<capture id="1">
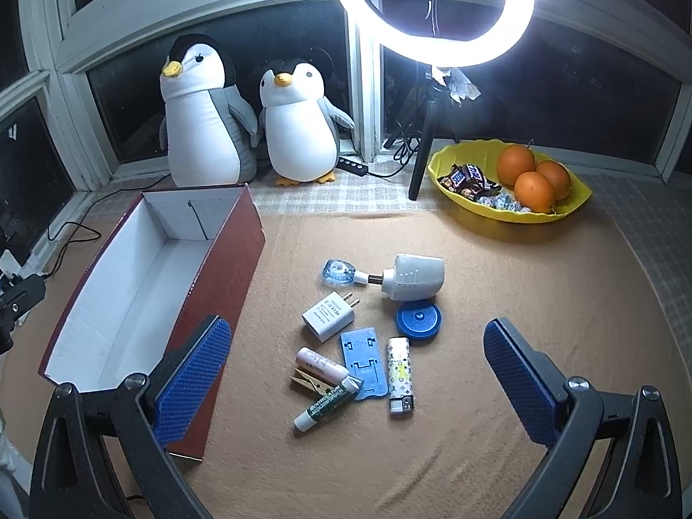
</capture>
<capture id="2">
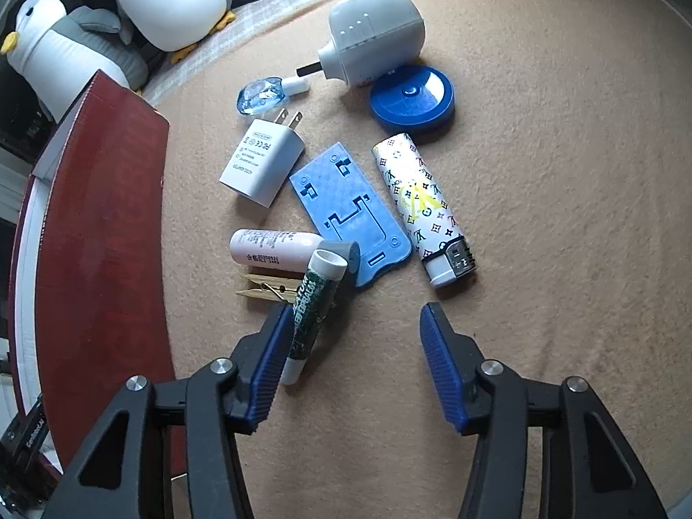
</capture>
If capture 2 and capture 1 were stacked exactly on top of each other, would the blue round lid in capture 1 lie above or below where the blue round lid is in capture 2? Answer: below
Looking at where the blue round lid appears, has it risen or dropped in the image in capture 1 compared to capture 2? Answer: dropped
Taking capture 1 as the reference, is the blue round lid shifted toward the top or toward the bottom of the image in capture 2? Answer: toward the top
